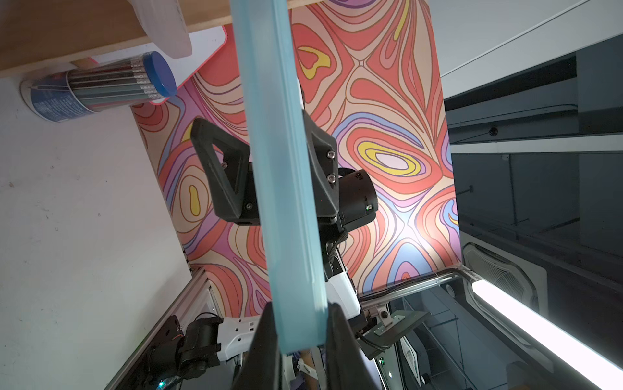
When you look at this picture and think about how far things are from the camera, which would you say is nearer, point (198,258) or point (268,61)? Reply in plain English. Point (268,61) is closest.
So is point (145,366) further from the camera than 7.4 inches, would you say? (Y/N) Y.
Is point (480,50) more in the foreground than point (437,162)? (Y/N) N.
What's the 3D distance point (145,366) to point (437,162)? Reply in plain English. They're about 36.2 inches apart.
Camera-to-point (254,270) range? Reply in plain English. That's 29.6 inches.
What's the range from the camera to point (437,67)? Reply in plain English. Looks like 27.8 inches.
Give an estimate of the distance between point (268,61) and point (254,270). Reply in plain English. It comes to 30.0 inches.
